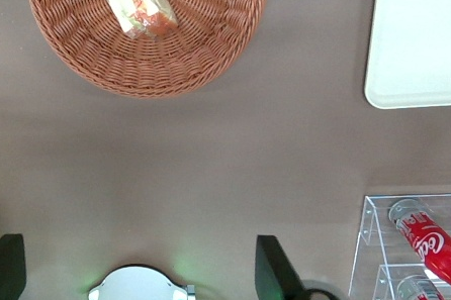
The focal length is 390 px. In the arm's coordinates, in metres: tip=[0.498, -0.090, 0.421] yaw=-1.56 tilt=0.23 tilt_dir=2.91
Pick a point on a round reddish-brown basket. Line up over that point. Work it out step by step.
Round reddish-brown basket: pixel (199, 39)
Going straight down, the gripper lands at: (178, 42)
Offset right in the picture ≈ 0.029 m
Offset up in the picture ≈ 0.004 m
Picture right, in the arm's axes = (cos(yaw), sin(yaw)) = (cos(-1.56), sin(-1.56)) = (0.011, -1.000)
Picture up, in the arm's axes = (-sin(yaw), cos(yaw)) = (1.000, 0.011)
Move = offset right * picture right + offset up * picture up = 0.029 * (0.011, -1.000) + 0.004 * (1.000, 0.011) = (0.004, -0.029) m
Target = tip + move = (0.498, -0.090) + (0.004, -0.029) = (0.502, -0.119) m
Length of the move = sqrt(0.004^2 + (-0.029)^2) = 0.029 m
Lined up before moving (within 0.02 m)? 0.029 >= 0.02, so no
